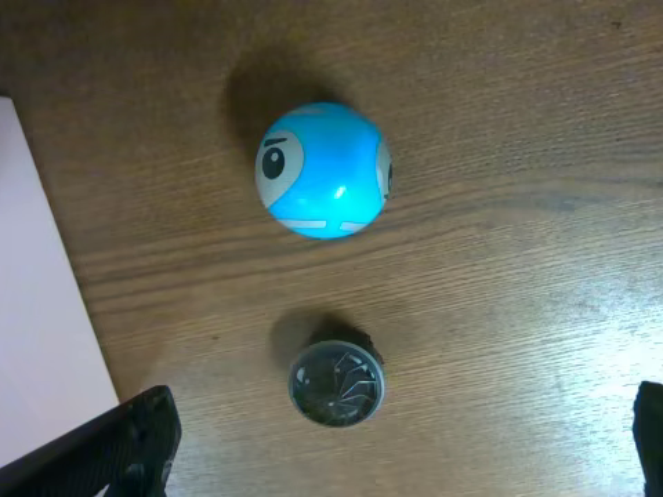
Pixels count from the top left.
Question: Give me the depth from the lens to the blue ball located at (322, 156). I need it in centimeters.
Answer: 17.7 cm

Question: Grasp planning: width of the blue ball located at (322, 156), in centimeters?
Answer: 5.7 cm

